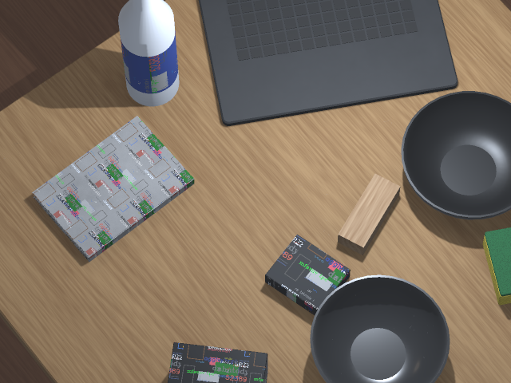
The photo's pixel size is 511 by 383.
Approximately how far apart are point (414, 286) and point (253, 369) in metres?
0.253

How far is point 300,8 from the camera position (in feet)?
10.674

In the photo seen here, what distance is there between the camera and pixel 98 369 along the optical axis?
303.6 centimetres

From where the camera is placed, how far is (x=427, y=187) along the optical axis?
3.132m

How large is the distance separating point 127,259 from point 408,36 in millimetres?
527

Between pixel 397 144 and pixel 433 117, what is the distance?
0.064 metres

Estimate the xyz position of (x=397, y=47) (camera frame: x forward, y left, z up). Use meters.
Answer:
(3.226, -0.204, 0.208)

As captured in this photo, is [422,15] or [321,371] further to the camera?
[422,15]

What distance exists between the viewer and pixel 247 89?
3.199 meters

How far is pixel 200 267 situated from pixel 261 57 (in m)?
0.334

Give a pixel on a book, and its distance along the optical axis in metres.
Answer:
(113, 188), 3.130 metres

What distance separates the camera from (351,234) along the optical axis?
308.7 cm

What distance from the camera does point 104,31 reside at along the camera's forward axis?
402.5 cm

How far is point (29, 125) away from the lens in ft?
10.470

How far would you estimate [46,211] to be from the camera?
3.133m

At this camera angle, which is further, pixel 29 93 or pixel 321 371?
pixel 29 93

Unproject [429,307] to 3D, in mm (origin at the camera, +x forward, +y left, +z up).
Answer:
(3025, -236, -157)
